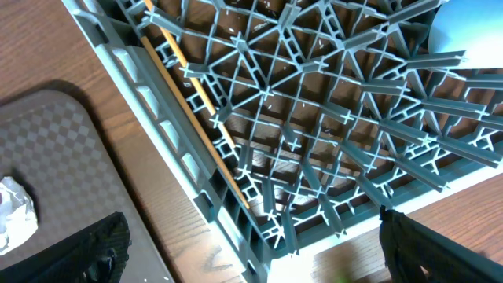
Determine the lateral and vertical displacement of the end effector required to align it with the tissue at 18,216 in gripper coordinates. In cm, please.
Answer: Shift 30.7 centimetres left and 15.9 centimetres down.
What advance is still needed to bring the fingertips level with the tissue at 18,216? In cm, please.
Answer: 18.8 centimetres more.
